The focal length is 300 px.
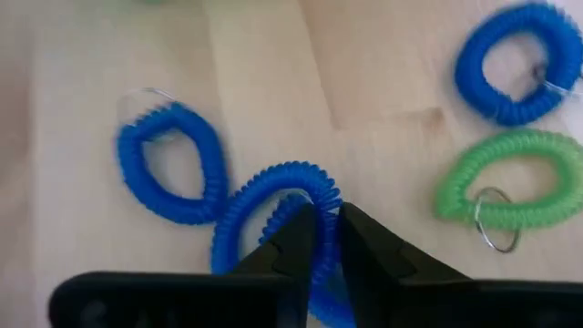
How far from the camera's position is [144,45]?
14.5 centimetres

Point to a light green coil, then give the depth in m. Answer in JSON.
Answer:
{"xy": [506, 178], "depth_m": 0.117}

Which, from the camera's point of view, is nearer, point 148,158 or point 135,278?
point 135,278

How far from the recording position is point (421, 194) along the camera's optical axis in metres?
0.119

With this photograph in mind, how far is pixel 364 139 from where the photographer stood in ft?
0.412

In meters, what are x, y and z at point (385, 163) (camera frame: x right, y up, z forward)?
(0.038, 0.001, 0.123)

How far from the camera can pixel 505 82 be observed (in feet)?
0.417

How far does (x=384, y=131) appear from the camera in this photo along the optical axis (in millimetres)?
126

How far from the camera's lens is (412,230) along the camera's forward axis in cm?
11.6

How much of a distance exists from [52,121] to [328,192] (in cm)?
13.5

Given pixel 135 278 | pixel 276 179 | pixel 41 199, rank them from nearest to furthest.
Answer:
pixel 135 278 < pixel 276 179 < pixel 41 199

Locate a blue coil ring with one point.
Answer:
(272, 205)

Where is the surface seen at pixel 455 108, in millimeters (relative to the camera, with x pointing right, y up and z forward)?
(70, 25, 126)

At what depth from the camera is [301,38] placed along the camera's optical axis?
139 mm

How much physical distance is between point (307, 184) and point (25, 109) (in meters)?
0.143

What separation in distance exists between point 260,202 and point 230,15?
0.314 ft

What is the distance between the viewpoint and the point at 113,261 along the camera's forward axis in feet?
0.396

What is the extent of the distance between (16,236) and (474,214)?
188 mm
